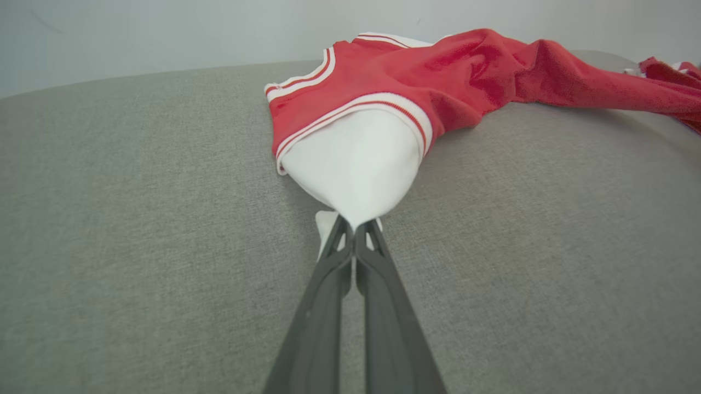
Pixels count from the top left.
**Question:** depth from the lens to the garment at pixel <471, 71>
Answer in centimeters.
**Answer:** It's 23.2 centimeters away.

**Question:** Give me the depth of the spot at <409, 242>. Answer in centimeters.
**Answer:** The spot at <409, 242> sits about 15.4 centimeters away.

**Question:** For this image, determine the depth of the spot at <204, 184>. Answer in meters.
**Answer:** Estimated at 0.171 meters.

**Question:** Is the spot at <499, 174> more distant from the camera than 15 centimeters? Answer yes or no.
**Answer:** yes

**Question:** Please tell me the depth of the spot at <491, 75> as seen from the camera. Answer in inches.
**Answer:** Looks like 9.2 inches.

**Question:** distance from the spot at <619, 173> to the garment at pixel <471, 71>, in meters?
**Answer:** Somewhere around 0.149 meters.

